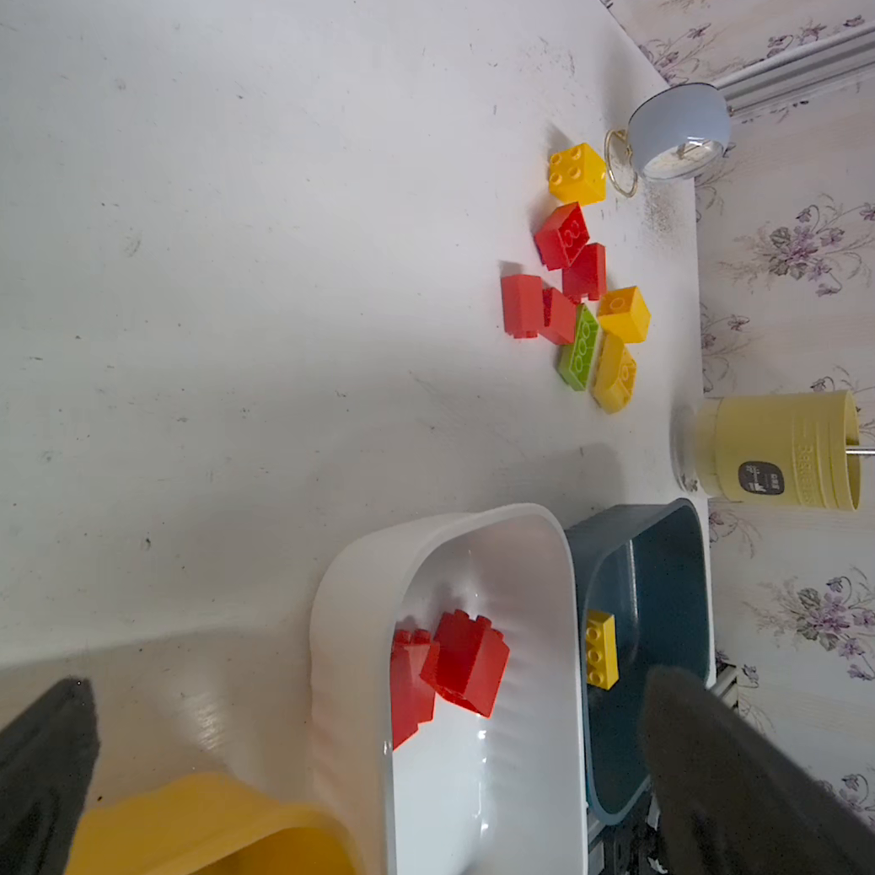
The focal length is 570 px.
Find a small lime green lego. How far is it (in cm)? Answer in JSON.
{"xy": [575, 365], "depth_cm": 47.5}
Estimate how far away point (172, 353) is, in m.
0.239
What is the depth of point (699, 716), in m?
0.081
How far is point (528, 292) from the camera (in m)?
0.420
